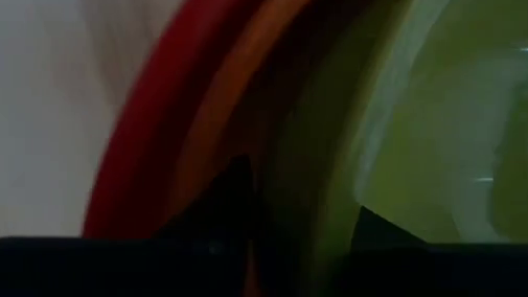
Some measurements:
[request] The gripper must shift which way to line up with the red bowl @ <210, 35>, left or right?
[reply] left
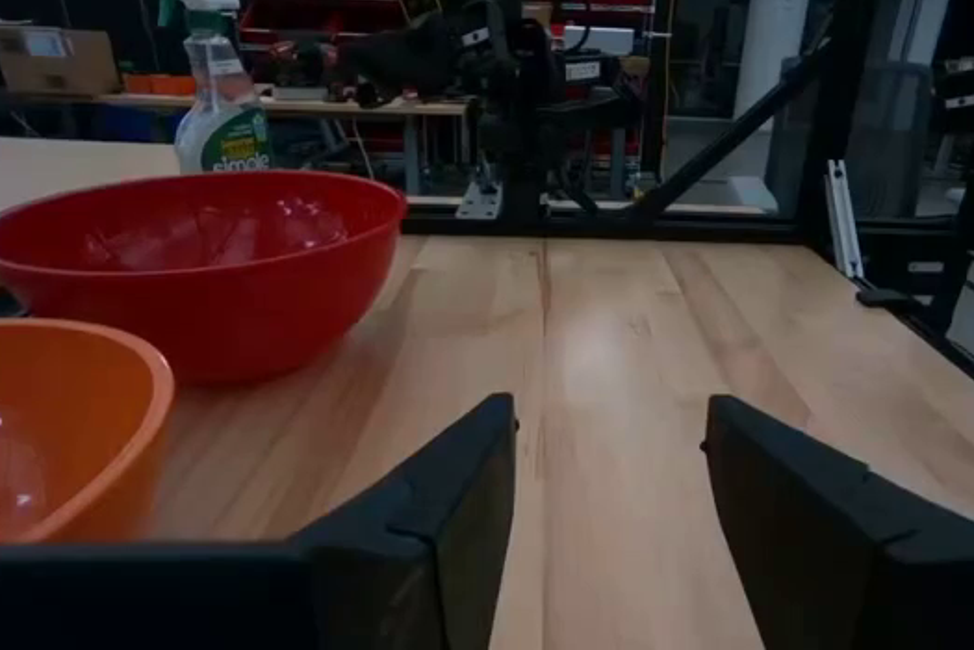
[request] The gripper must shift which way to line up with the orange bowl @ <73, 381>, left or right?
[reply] left
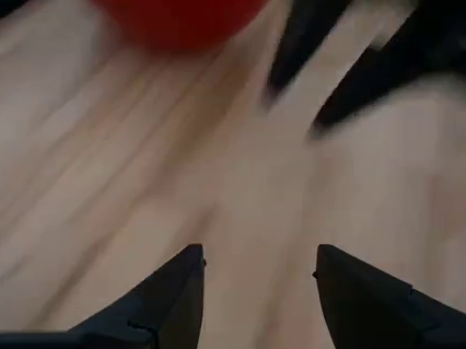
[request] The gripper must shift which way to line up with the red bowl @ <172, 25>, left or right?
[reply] left
